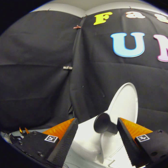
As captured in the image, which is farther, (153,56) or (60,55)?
(60,55)

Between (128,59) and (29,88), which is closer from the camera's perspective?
(128,59)

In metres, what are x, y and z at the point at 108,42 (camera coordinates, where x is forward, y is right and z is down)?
(0.690, 0.229, -0.492)

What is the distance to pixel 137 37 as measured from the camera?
479 mm

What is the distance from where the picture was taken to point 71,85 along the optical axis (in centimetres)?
96.4

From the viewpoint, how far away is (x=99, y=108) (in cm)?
88.4

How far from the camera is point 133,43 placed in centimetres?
51.9

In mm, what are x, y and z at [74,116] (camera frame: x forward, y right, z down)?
(1102, -152, 558)

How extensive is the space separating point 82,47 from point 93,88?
0.579 meters

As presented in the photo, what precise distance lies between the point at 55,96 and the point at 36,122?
0.495 m

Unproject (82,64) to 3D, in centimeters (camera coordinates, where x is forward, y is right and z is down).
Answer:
(91.2, -2.0, -26.1)

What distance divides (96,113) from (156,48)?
1.038 m

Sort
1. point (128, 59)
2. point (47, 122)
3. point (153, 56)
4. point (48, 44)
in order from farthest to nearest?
point (47, 122)
point (48, 44)
point (128, 59)
point (153, 56)

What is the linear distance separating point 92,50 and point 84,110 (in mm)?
878

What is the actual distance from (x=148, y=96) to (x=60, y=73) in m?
0.885

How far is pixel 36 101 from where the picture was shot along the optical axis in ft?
2.459

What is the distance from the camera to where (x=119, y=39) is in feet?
1.989

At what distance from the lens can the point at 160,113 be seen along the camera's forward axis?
0.390 meters

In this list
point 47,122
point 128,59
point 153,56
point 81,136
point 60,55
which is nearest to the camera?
point 81,136

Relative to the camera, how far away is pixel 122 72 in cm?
63.8

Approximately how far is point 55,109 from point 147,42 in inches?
50.71

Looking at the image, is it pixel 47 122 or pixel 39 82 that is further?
pixel 47 122

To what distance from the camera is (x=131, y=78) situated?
58.5 cm
